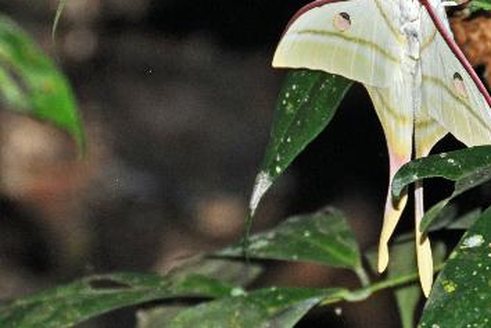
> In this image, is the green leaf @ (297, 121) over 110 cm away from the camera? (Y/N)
N.
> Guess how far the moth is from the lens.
55.7 cm.
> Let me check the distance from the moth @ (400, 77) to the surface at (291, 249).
13.1 cm.
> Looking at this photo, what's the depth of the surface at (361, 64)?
55.8 cm.
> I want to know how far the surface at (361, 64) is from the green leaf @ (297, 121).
3.1 cm.
